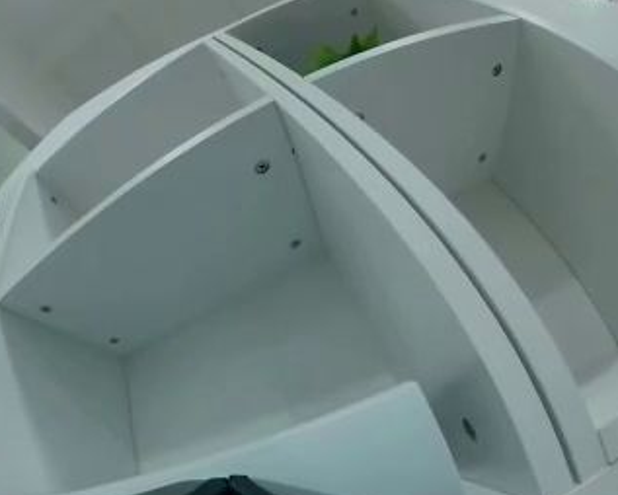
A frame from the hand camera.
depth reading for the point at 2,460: 5.2 in
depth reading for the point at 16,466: 5.6 in
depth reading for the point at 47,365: 10.1 in
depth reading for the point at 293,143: 11.5 in
